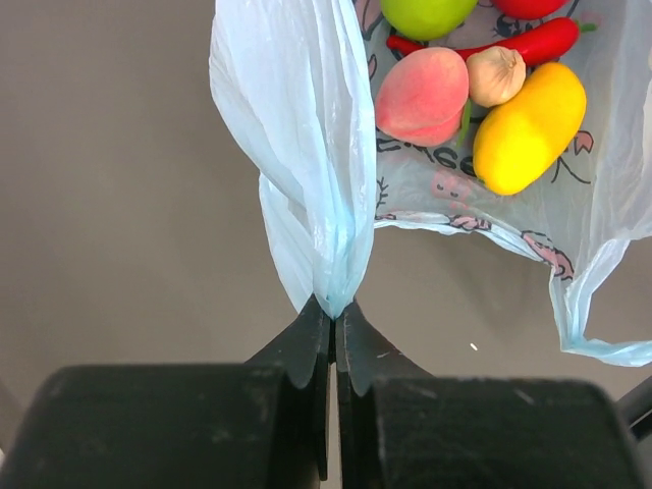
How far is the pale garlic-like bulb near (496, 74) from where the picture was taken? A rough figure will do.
30 cm
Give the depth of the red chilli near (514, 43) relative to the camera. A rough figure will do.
32 cm
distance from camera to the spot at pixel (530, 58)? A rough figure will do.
32 cm
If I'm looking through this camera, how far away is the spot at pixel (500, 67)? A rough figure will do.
30 cm
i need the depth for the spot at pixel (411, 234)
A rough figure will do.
36 cm
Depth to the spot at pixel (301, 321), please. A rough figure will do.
11 cm
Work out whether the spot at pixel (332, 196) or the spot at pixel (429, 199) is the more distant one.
the spot at pixel (429, 199)
